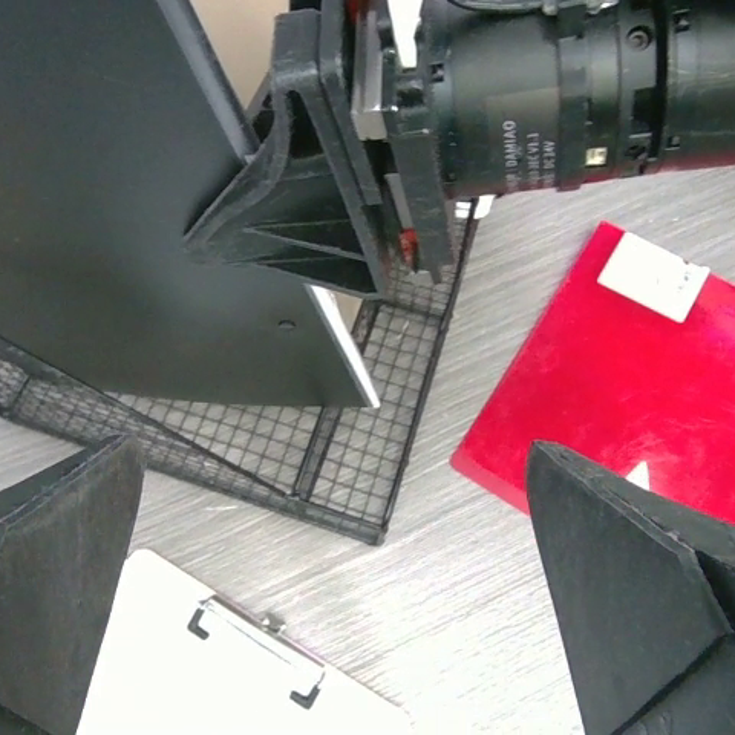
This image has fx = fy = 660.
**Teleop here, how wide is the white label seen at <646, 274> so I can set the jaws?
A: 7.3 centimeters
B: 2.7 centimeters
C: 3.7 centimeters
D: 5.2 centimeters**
A

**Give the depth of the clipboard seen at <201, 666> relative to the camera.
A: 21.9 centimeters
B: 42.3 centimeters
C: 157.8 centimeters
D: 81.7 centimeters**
B

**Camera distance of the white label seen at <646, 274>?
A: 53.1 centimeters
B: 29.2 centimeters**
A

